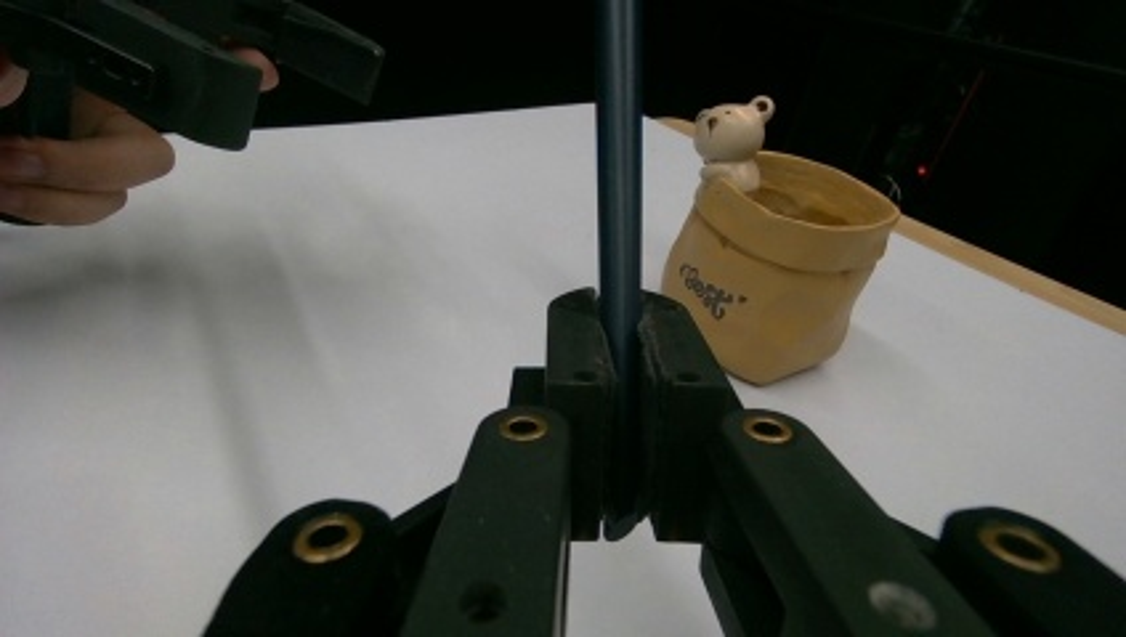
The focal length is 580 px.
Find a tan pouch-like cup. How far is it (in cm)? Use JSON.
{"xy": [776, 253], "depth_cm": 21.3}
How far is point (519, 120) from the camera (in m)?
0.512
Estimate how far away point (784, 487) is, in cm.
5.8
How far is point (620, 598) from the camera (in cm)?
16.3
